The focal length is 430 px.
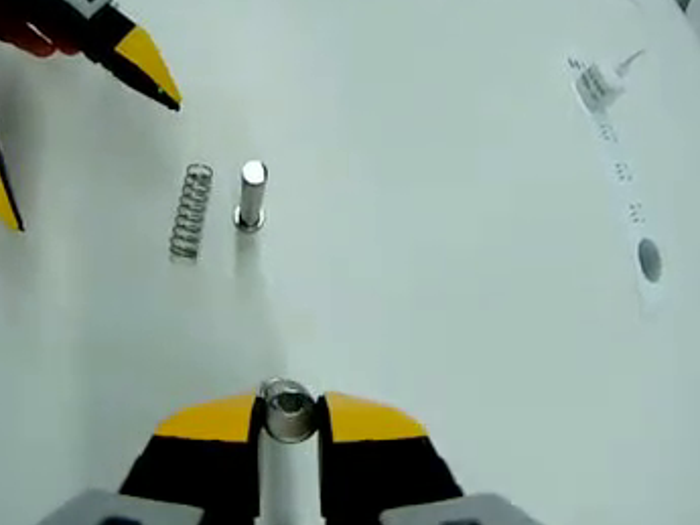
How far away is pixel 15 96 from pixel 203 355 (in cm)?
22.2

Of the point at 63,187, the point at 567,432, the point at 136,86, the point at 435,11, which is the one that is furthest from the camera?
the point at 435,11

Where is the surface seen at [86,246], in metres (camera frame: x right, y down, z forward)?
(-0.145, -0.005, 0.206)

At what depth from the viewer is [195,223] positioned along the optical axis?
0.739 ft

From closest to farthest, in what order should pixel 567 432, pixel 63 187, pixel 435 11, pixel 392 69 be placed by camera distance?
pixel 63 187 → pixel 567 432 → pixel 392 69 → pixel 435 11

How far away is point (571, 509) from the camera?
0.24 meters

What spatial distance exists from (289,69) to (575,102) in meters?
0.27

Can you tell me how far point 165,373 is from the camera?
0.663 ft

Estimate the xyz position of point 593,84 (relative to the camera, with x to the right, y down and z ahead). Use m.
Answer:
(0.236, -0.154, 0.331)

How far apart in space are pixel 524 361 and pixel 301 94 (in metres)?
0.23

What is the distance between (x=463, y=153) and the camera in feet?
0.96

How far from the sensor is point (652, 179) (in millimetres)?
357

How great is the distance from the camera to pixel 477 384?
0.25 m

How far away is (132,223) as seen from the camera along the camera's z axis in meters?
0.22

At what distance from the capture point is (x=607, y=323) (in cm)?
28.9

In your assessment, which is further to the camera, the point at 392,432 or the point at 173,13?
the point at 173,13

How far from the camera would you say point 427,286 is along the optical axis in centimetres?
25.5

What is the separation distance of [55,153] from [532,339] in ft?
1.08

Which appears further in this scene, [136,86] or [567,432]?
[567,432]

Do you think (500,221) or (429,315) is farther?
(500,221)

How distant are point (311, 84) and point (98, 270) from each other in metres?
0.18

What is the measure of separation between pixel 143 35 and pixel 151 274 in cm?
12.8

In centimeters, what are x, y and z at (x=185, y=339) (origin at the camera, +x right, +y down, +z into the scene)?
(-8.4, 4.2, 21.0)
